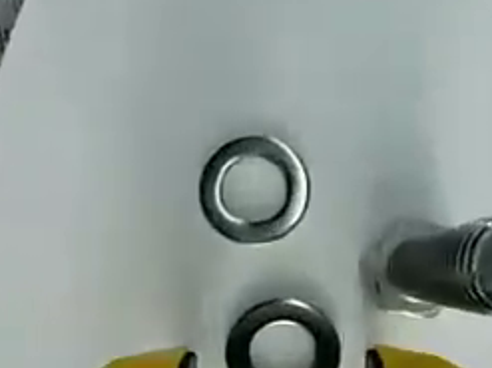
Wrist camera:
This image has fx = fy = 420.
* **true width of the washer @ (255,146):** 0.037 m
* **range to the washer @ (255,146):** 0.143 m
